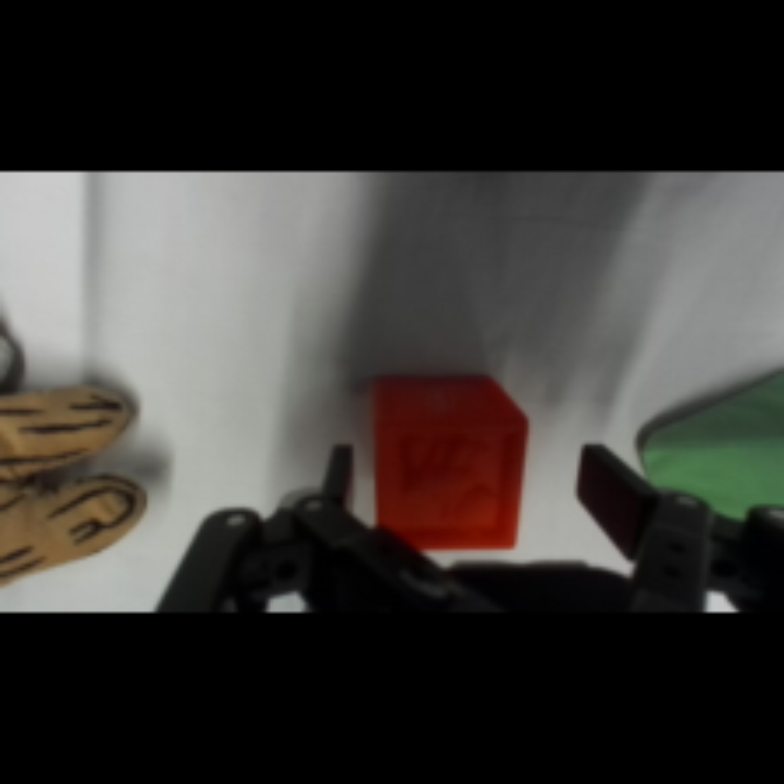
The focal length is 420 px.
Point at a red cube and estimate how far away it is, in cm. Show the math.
Pixel: (449, 453)
Opposite edges: (376, 463), (523, 463)
Size in pixels = 523 - 376 = 147 px
Physical size ≈ 5.5 cm
Depth = focal length × physical size / size in pixels = 420 × 5.5 / 147 = 15.7 cm
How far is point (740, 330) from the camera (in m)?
0.197
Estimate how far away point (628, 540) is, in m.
0.122
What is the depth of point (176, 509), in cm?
22.3
